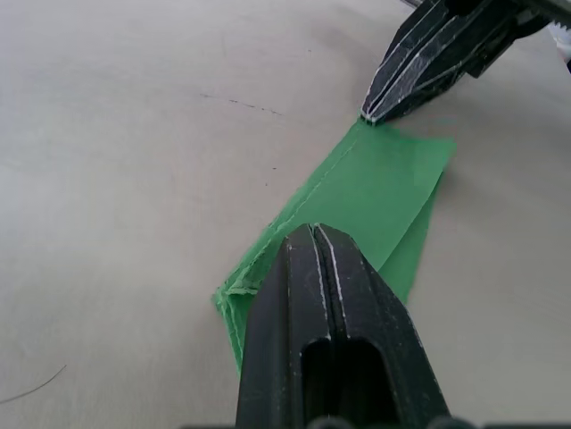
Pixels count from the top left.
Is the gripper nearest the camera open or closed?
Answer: It looks closed.
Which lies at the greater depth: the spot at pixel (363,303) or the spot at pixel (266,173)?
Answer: the spot at pixel (266,173)
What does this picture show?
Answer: It shows two black robot grippers at a folded green piece of material, likely cloth, on a pale surface.
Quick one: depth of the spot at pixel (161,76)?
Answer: approx. 138 mm
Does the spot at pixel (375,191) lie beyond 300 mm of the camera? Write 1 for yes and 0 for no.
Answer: 0
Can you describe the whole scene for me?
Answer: A folded piece of green material, which looks like cloth, lies on a plain pale surface. Black gripper fingers come up from the bottom of the view, and another black gripper reaches in from the top right to the far end of the green piece. A few thin dark marks are visible on the surface.
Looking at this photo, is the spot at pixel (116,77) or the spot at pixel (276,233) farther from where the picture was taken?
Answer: the spot at pixel (116,77)
